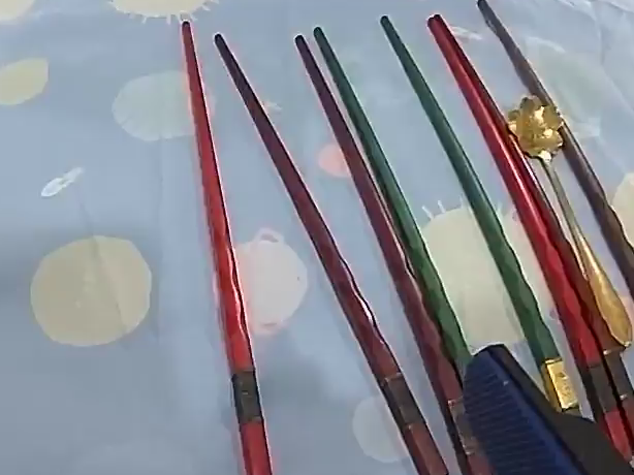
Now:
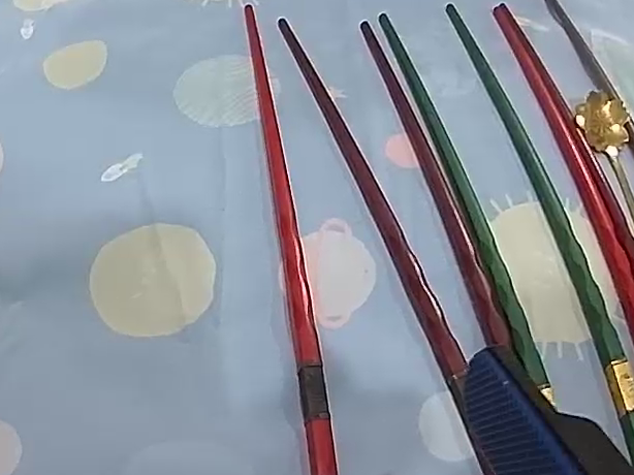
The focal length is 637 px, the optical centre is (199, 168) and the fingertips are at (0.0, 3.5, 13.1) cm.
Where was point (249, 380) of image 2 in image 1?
[187, 386]
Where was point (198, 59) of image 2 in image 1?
[138, 74]
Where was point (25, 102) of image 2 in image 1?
out of view
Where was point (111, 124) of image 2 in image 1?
[51, 139]
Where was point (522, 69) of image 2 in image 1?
[456, 78]
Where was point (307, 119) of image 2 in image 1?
[241, 132]
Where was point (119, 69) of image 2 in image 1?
[60, 86]
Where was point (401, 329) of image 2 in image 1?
[333, 334]
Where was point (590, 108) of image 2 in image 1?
[522, 114]
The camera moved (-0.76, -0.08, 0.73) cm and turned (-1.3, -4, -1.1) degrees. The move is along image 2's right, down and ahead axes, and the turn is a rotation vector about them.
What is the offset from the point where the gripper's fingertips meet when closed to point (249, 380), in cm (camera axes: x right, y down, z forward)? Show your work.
In image 1: (187, 386)
Lens distortion: too large to triangulate
Estimated depth ≈ 20.2 cm
Right of the camera ≈ 1.6 cm
Down from the camera ≈ 7.0 cm
From the fingertips = (right, down, depth) - fingertips = (1.6, 7.0, 20.2) - (0.0, 3.5, 13.1) = (1.6, 3.5, 7.1) cm
Would the fingertips close on that exact spot? no
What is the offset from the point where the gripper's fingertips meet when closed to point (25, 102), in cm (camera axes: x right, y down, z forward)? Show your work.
In image 1: out of view, so can't triangulate
Estimated depth ≈ 30.6 cm
Right of the camera ≈ -8.6 cm
Down from the camera ≈ -3.3 cm
From the fingertips = (right, down, depth) - fingertips = (-8.6, -3.3, 30.6) - (0.0, 3.5, 13.1) = (-8.6, -6.8, 17.5) cm
Would the fingertips close on that exact spot? no
